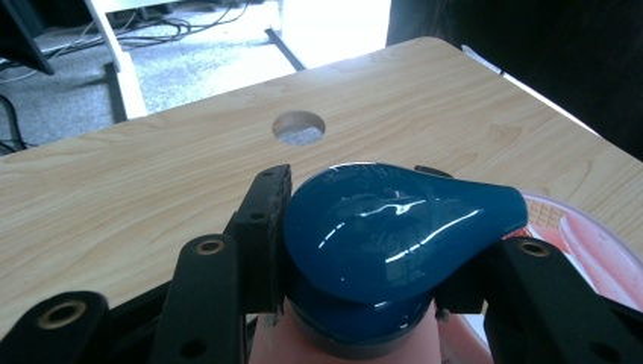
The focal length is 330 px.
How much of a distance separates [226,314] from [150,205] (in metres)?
0.22

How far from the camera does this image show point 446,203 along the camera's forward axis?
0.08 meters

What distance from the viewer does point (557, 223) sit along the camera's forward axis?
0.16 metres

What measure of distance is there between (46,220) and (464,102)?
0.38 meters

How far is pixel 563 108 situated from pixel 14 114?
1950 millimetres

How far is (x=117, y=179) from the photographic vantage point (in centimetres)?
26.3

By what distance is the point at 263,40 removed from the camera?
5.396ft

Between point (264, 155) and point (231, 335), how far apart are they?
24.2cm

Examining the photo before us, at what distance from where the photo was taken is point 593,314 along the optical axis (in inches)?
2.12

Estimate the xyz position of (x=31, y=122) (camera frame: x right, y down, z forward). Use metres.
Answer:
(-1.080, -0.224, 1.214)

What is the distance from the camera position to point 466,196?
0.08 meters

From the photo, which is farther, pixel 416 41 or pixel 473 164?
pixel 416 41

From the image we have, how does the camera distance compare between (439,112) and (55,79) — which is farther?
(55,79)

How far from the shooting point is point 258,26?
1.73 meters

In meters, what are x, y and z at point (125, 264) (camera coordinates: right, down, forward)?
(-0.130, 0.054, 0.216)

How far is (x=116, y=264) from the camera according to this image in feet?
0.71

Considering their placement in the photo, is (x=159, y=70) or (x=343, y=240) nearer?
(x=343, y=240)

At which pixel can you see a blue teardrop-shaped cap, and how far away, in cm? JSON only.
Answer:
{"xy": [395, 228], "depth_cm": 7.3}
